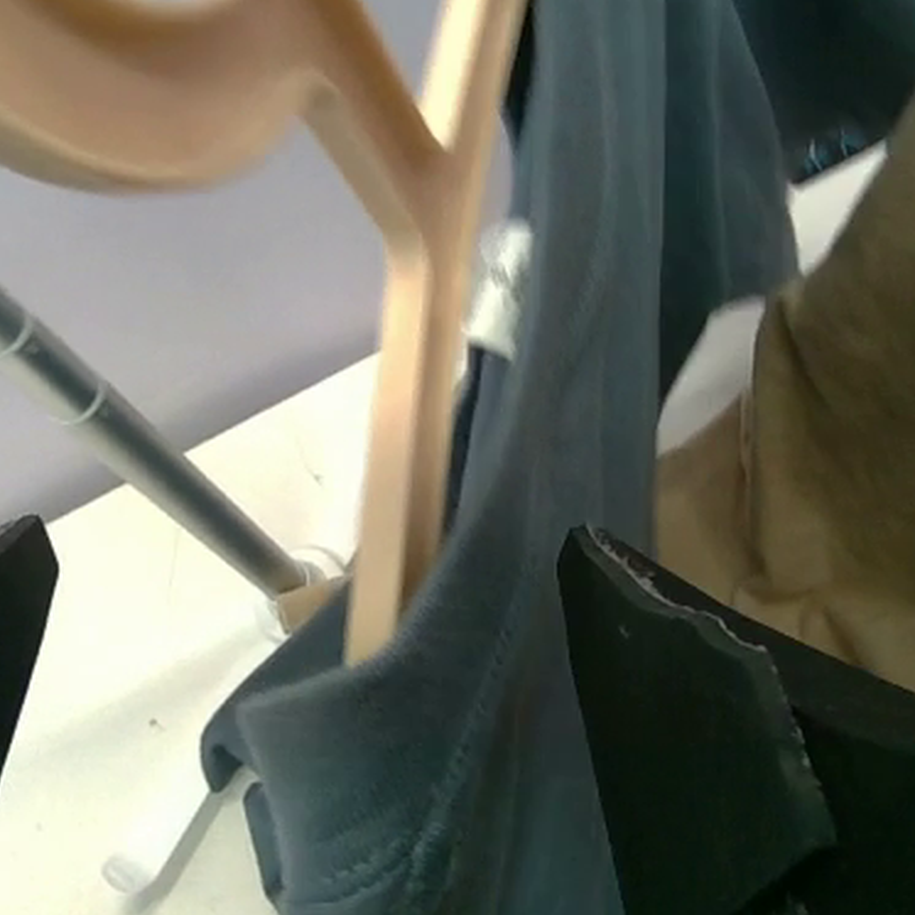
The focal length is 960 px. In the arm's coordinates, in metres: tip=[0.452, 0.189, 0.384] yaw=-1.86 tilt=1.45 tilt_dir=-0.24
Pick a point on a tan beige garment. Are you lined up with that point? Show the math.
Tan beige garment: at (908, 501)
Where the gripper would land if lowered straight down: (644, 870)
Error right in the image ≈ 0.125 m
Error up in the image ≈ 0.098 m
Image right, in the arm's axes = (cos(yaw), sin(yaw)) = (cos(-1.86), sin(-1.86)) = (-0.285, -0.958)
Image up, in the arm's axes = (-sin(yaw), cos(yaw)) = (0.958, -0.285)
Move = error right × image right + error up × image up = 0.125 × (-0.285, -0.958) + 0.098 × (0.958, -0.285) = (0.058, -0.148) m
Goal = tip + move = (0.452, 0.189) + (0.058, -0.148) = (0.510, 0.041) m
Distance to move = √(0.058² + (-0.148)²) = 0.159 m
Lined up (within 0.02 m)? 0.159 ≥ 0.02, so no
